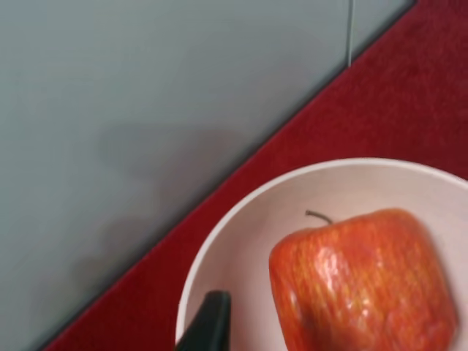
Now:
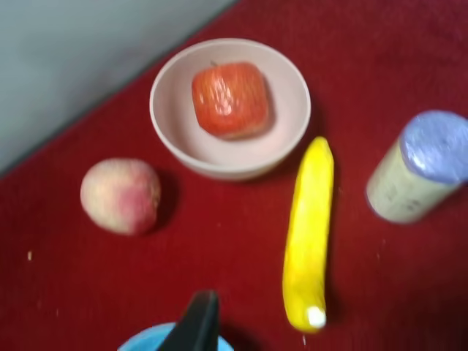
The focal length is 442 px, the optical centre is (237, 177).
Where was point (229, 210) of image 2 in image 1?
out of view
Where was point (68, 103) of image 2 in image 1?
[35, 301]
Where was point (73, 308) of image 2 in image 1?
out of view
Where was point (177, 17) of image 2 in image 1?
[234, 121]
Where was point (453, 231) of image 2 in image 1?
out of view
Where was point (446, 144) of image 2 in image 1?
out of view
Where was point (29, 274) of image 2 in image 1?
out of view
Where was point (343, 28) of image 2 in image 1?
out of view
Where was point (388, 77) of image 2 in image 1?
out of view
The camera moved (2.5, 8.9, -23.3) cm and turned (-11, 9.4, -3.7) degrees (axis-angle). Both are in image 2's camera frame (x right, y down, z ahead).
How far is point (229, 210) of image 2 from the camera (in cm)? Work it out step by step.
In image 1: out of view, so can't triangulate
Estimated depth: about 41.9 cm
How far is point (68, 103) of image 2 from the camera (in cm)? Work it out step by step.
In image 1: (35, 301)
Lens distortion: small
With the camera's turn undone = (35, 301) rotated by (11, -9.4, 3.7) degrees = (-57, 204)
Shift in x = -57 - 68 = -125 px
Pixels from centre = -57 - 237 = -294 px
Depth = (focal length * move right - pixels from centre * move ahead) / shift = (442 * 2.5 - (-294) * (-23.3)) / (-125) = (1105 - 6850.2) / (-125) = -5745.2 / (-125) = 46.0 cm
